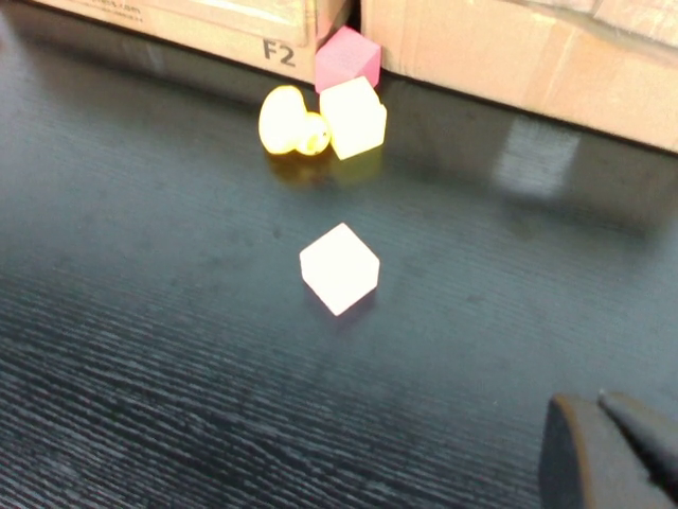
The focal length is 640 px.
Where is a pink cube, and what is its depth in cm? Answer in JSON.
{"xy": [350, 55], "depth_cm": 48.7}
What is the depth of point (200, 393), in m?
0.384
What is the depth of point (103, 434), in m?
0.372
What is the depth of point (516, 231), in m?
0.444
